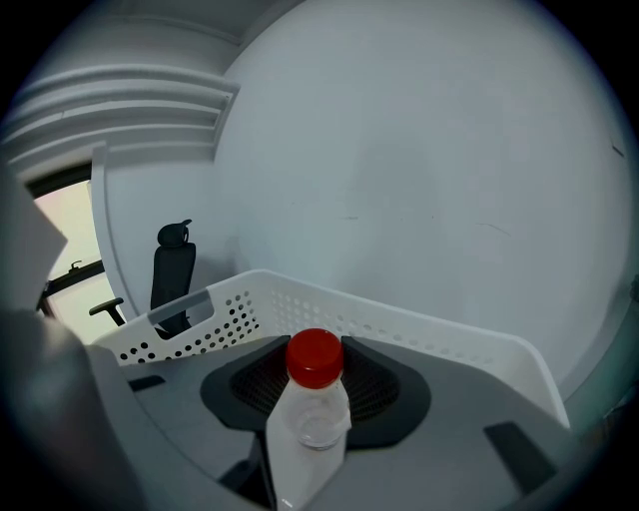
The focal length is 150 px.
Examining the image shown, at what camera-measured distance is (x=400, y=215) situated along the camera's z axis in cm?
41.4

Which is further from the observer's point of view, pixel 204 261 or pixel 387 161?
pixel 204 261

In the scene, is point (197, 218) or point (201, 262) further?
point (201, 262)

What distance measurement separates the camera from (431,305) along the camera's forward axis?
416 millimetres

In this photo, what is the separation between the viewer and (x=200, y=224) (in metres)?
1.142

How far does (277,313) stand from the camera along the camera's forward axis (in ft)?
0.757

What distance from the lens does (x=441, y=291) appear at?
38.9 cm

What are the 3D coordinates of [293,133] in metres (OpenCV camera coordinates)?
(-0.112, -0.552, 0.541)

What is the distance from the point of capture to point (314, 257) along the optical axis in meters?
0.663

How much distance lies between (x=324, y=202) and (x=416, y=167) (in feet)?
1.087

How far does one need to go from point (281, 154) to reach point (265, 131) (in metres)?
0.210

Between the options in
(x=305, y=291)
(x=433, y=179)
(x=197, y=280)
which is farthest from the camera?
(x=197, y=280)

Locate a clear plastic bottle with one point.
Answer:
[309,428]

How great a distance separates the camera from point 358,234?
51.0 centimetres

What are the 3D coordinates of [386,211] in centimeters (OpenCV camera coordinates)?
(21.2, -15.2, 43.4)

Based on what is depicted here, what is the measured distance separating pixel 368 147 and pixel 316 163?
0.210m

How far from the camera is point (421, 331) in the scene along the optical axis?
11.7 cm

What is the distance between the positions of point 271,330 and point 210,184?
149.4 centimetres
